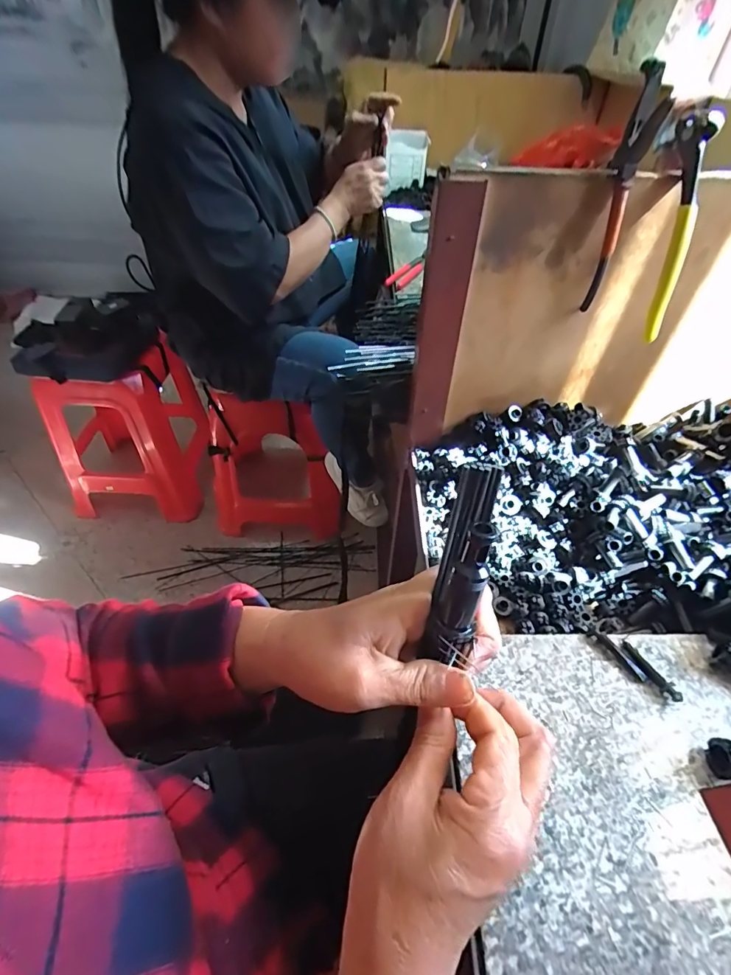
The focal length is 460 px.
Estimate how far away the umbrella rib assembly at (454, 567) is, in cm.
22.1
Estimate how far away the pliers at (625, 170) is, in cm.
35.5
